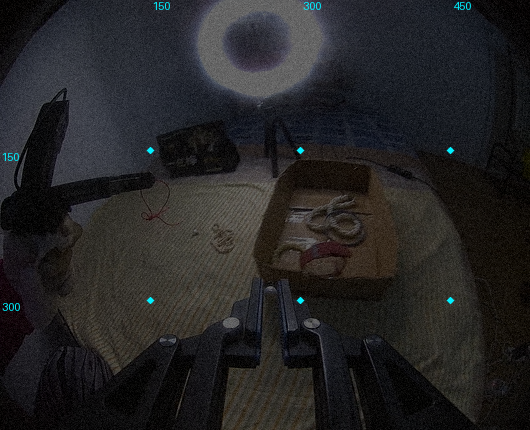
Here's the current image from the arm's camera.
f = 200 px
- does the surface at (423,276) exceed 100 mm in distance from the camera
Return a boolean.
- true
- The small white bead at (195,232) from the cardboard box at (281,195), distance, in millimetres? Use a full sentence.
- The real-world distance between the small white bead at (195,232) and the cardboard box at (281,195) is approximately 173 mm.
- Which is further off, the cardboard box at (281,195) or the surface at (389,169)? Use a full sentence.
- Ranking the cardboard box at (281,195) and the surface at (389,169) by depth, the farther comes out as the surface at (389,169).
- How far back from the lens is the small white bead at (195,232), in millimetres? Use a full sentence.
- From where the picture was taken, the small white bead at (195,232) is about 368 mm away.
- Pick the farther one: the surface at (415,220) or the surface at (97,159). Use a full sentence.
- Given the surface at (415,220) and the surface at (97,159), the farther one from the lens is the surface at (97,159).
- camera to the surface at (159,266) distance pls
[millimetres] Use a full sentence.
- The surface at (159,266) appears at a camera distance of 325 mm.
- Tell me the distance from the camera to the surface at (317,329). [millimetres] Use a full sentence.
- The depth of the surface at (317,329) is 70 mm.
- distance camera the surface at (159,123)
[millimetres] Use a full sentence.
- The photo places the surface at (159,123) at a depth of 697 mm.
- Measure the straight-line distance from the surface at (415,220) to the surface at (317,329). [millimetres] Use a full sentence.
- The Euclidean distance from the surface at (415,220) to the surface at (317,329) measures 352 mm.
